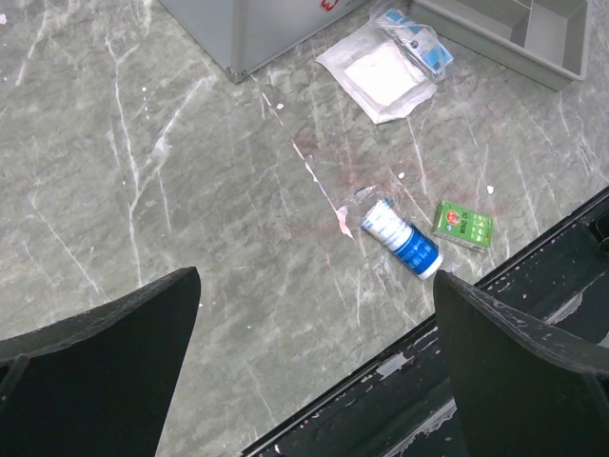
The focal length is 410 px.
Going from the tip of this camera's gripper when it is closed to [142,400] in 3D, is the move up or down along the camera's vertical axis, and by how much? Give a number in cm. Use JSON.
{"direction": "down", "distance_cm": 2.6}

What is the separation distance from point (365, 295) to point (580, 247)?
0.266 metres

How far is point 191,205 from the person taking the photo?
37.2 cm

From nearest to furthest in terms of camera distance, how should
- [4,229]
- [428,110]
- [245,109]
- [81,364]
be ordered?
[81,364]
[4,229]
[245,109]
[428,110]

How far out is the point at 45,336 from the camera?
87 millimetres

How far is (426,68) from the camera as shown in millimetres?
446

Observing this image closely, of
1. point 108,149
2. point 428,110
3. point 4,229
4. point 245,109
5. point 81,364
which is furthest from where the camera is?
point 428,110

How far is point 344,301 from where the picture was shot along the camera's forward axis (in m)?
0.375

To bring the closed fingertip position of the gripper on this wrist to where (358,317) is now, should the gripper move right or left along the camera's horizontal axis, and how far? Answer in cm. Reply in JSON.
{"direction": "right", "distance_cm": 4.6}

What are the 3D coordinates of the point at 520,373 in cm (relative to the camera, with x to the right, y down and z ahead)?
(4.3, 2.9, 7.9)

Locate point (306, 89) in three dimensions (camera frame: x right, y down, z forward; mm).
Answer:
(3, -145, 429)

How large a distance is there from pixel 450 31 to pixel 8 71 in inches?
17.94

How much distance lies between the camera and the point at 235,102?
1.342ft

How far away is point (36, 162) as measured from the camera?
0.357 meters

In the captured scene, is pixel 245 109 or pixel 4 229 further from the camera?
pixel 245 109

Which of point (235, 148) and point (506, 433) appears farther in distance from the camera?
point (235, 148)

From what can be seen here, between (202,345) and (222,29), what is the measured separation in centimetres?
26.9

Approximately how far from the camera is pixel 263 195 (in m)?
0.388

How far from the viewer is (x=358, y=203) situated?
40.5 centimetres

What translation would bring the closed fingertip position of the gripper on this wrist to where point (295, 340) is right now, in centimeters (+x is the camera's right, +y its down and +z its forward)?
(-1.1, 7.9, 20.8)

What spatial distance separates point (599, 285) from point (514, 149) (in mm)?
179

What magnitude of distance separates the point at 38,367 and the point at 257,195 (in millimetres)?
320

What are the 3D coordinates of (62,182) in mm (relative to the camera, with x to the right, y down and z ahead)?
(-203, -39, 357)

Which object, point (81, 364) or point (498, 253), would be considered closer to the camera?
point (81, 364)

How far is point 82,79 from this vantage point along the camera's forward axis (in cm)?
38.5

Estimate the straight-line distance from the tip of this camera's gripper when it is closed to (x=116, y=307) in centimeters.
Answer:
6.7

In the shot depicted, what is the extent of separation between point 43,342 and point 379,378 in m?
0.320
